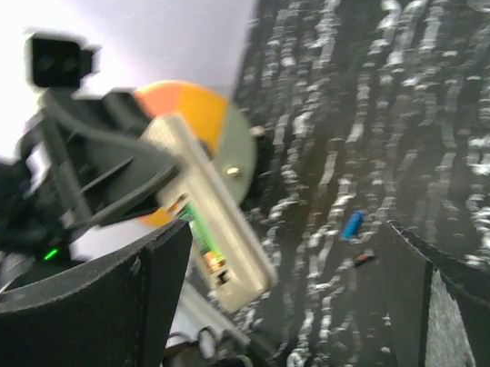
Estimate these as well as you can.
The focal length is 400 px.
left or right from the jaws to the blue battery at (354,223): right
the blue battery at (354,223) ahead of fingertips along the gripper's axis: 20.3 centimeters
